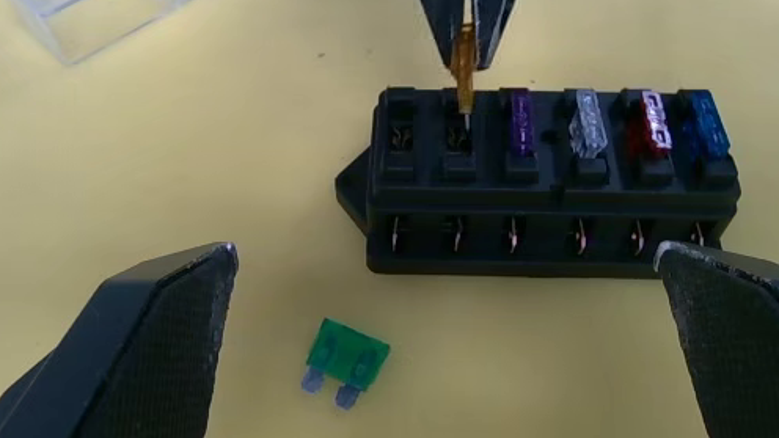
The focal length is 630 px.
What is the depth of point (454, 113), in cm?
17.0
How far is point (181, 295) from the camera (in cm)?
7.9
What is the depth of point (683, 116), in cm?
17.2
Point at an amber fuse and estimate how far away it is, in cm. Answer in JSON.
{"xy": [464, 69], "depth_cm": 14.1}
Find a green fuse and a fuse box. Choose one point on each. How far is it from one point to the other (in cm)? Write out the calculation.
Green fuse: pixel (347, 363), depth ≈ 15.5 cm
Fuse box: pixel (555, 193), depth ≈ 16.0 cm
Difference in the image plane ≈ 6.7 cm
Depth difference = 16.0 - 15.5 = 0.5 cm
Distance = sqrt(difference in the image plane^2 + depth difference^2) = sqrt(6.7^2 + 0.5^2) = 6.7 cm
